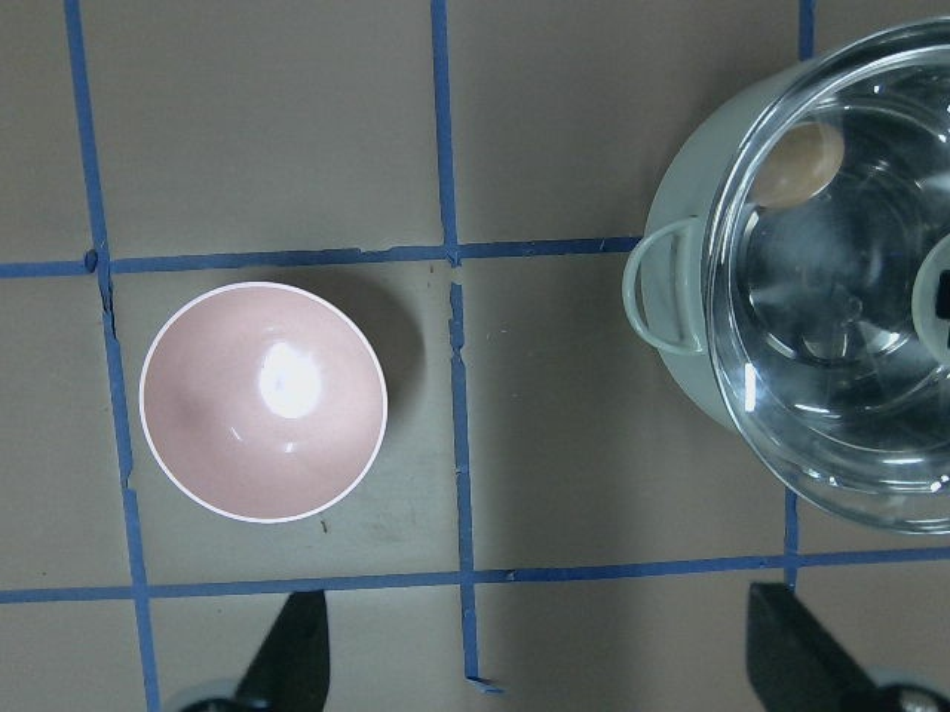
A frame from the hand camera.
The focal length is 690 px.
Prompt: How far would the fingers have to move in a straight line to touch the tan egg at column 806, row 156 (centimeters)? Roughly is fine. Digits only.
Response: 33

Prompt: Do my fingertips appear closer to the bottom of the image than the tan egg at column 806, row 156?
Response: yes

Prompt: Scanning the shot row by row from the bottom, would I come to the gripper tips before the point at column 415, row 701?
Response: no

